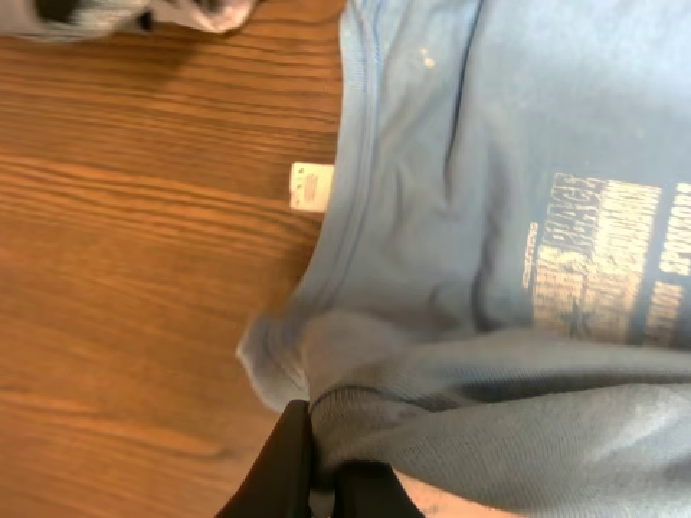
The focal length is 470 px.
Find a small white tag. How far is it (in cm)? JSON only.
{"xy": [313, 174], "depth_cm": 26.2}
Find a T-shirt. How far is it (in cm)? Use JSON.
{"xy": [556, 207], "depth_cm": 23.9}
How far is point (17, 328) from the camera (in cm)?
32.1
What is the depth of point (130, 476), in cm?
31.9
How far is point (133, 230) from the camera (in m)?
0.291
